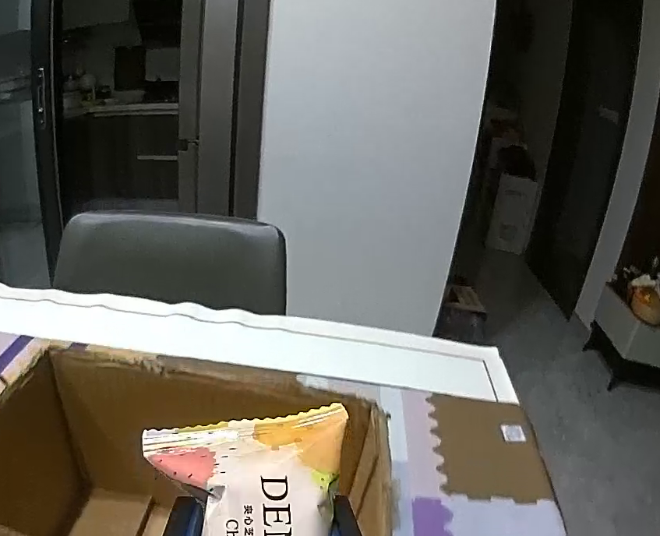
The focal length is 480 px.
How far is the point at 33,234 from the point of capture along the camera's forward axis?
62.19 inches

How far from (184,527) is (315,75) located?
129.4cm

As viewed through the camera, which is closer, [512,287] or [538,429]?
[538,429]

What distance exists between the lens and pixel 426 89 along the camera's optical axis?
4.084 feet

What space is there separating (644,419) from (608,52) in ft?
6.858

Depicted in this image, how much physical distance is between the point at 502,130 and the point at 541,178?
492 millimetres

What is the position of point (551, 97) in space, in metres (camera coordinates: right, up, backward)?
(1.628, 1.321, -3.133)

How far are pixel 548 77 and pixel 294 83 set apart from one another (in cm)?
272.5

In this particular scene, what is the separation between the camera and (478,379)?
0.598m

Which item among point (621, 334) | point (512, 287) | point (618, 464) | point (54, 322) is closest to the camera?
point (54, 322)

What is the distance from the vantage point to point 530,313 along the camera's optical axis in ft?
8.532

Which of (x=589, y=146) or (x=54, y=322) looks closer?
(x=54, y=322)

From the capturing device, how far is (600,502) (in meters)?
1.332

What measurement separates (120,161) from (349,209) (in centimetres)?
252.1

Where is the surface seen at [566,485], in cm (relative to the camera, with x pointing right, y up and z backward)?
(84.3, -68.5, -139.2)

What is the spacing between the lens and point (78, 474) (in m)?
0.327

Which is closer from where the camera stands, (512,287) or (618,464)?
(618,464)

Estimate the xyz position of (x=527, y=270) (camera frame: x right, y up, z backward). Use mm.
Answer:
(1414, 39, -3254)

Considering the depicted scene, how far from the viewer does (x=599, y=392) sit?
77.43 inches

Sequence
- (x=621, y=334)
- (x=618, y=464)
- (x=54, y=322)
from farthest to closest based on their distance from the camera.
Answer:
1. (x=621, y=334)
2. (x=618, y=464)
3. (x=54, y=322)

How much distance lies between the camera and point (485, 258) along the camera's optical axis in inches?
129.83

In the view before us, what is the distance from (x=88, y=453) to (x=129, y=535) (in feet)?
0.240

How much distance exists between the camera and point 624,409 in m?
1.871
